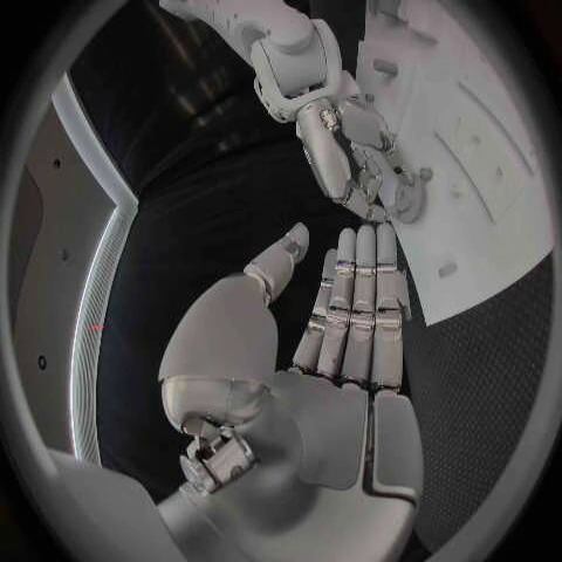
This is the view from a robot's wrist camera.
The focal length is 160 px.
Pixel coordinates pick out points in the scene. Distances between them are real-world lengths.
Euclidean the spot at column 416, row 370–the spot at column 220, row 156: 180.9 cm
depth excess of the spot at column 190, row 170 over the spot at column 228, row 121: 20.5 cm
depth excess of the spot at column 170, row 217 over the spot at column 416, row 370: 90.9 cm
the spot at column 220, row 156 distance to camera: 133.2 cm
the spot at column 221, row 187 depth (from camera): 119.8 cm
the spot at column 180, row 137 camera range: 105.3 cm
